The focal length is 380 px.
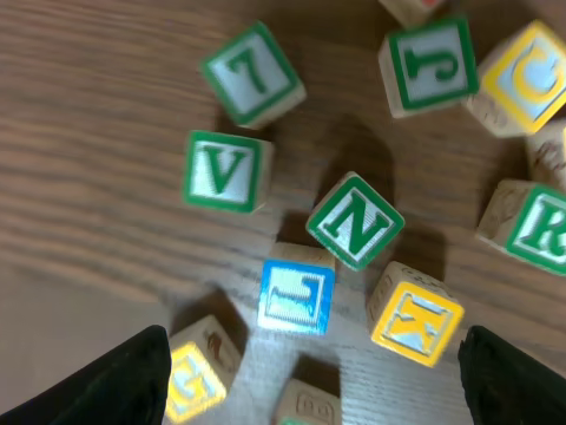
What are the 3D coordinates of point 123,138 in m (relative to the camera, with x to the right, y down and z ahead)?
(-0.077, -0.036, 0.191)

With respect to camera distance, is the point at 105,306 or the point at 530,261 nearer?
the point at 530,261

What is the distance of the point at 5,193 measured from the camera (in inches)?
7.97

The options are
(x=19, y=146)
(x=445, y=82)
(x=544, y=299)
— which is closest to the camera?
(x=445, y=82)

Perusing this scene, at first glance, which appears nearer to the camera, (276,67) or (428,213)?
(276,67)

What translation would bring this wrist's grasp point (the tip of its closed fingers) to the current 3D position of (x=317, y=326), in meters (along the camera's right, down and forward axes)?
(0.009, 0.014, 0.066)

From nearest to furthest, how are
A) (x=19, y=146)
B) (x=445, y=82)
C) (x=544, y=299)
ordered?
(x=445, y=82) → (x=544, y=299) → (x=19, y=146)

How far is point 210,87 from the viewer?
182 mm

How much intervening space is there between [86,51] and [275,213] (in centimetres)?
11.7

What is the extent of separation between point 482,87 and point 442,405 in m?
0.16

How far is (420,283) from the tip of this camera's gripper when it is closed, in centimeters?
8.3

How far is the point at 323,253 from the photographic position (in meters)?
0.18

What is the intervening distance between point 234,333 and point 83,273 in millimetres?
84

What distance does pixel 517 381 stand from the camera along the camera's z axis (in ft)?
0.22

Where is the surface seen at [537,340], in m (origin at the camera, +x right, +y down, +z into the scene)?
(0.127, 0.064, 0.181)

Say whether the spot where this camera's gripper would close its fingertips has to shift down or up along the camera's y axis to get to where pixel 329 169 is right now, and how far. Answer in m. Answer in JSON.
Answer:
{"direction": "up", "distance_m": 0.054}

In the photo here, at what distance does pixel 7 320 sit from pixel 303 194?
0.17 meters

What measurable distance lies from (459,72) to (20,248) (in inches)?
8.81

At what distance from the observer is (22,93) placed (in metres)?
0.19

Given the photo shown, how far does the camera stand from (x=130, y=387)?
0.260 feet

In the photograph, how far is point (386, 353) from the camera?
0.628 feet

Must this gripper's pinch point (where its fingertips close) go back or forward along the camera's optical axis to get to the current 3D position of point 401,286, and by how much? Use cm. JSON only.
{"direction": "forward", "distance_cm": 6.0}

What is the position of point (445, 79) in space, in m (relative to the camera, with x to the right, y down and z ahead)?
(0.061, -0.050, 0.140)

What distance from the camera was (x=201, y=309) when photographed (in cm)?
20.0

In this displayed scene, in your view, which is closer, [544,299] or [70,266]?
[544,299]

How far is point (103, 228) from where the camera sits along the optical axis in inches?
7.84

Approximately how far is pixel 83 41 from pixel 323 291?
16.0 cm
